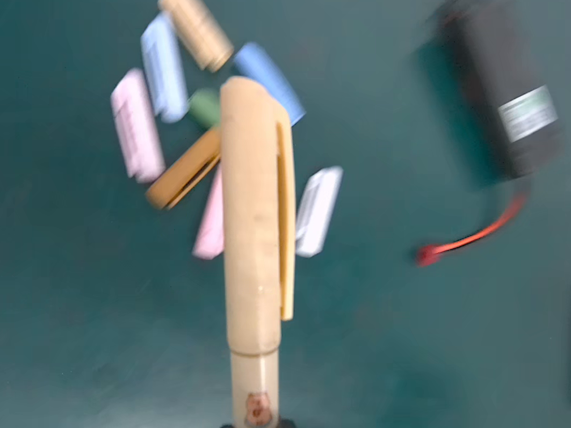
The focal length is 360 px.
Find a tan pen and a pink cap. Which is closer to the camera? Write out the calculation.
Tan pen: pixel (257, 167), depth ~ 7.9 cm
Pink cap: pixel (132, 109), depth ~ 21.0 cm
Depths: 7.9 < 21.0
Closer: tan pen
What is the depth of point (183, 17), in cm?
23.1
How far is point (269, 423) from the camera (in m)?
0.09
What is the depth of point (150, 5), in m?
0.23
